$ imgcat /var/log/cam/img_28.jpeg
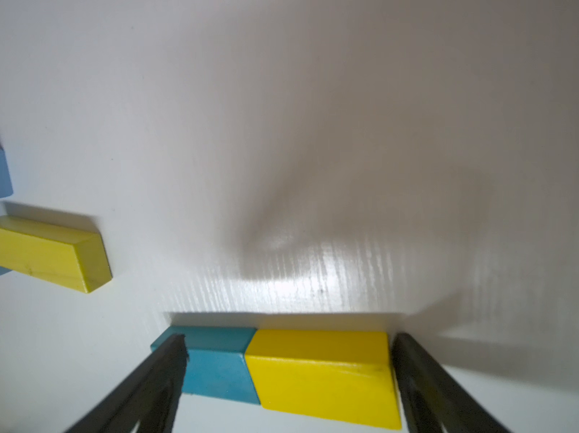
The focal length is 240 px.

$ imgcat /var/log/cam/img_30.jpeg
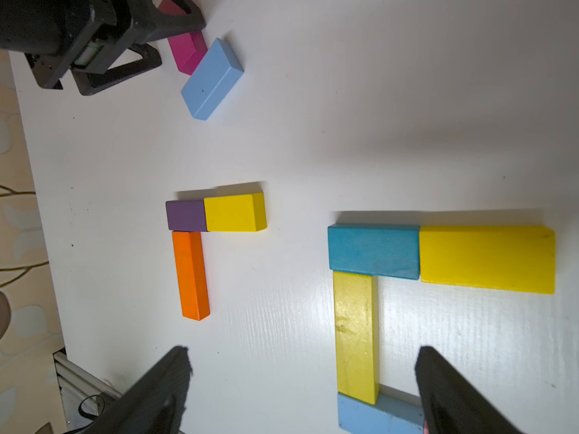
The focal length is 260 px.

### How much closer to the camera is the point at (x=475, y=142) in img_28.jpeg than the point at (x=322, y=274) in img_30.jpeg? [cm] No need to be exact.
13 centimeters

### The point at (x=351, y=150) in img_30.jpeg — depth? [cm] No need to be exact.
about 18 centimeters

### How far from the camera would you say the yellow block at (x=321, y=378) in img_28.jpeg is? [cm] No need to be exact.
about 10 centimeters

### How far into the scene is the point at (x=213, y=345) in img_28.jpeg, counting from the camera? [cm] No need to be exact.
about 11 centimeters

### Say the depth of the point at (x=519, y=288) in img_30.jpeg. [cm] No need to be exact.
about 13 centimeters

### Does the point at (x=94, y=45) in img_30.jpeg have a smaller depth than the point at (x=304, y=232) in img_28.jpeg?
nope

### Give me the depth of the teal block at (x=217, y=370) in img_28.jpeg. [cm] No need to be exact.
about 11 centimeters

